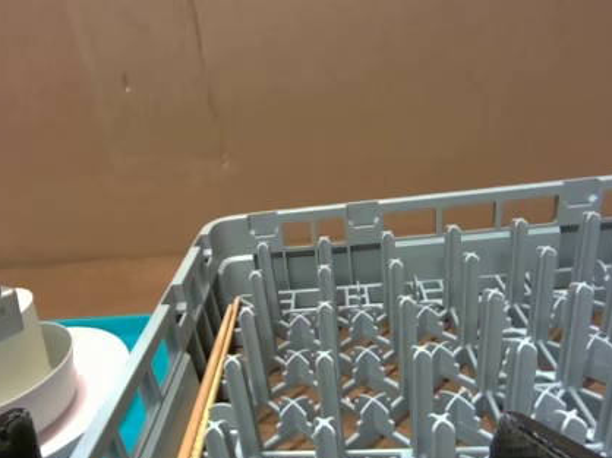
1. Tell me whether the jaws would still fall short of the small bowl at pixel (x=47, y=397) once pushed 100 millimeters along their axis. Yes or no?
yes
2. How much more forward travel do the fingers need to be level with the wooden stick at pixel (x=199, y=404)?
193 millimeters
3. Which side would I find the wooden stick at pixel (x=199, y=404) on relative to my fingers, left or right?
left
